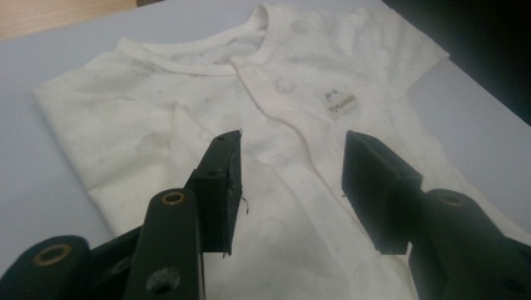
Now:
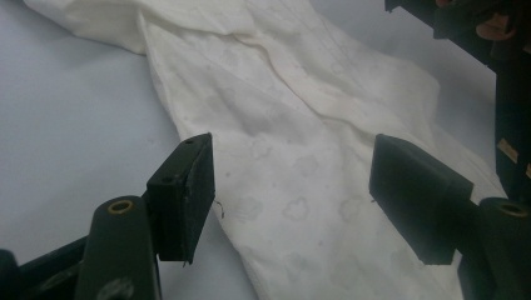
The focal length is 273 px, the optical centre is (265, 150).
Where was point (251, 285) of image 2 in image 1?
out of view
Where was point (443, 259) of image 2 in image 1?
on the gripper
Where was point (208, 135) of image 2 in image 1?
on the gripper
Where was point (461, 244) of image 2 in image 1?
on the gripper
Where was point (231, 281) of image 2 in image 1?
out of view
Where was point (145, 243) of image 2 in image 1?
on the gripper
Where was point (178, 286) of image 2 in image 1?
out of view
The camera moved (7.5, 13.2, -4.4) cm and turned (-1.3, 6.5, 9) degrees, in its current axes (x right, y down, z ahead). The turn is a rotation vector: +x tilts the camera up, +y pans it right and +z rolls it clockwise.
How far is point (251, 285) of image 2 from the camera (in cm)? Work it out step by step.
In image 1: out of view, so can't triangulate
Depth by eye ≈ 13.5 cm
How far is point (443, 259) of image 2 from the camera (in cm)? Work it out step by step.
In image 1: it moves with the camera, so can't triangulate
Depth by eye ≈ 7.4 cm
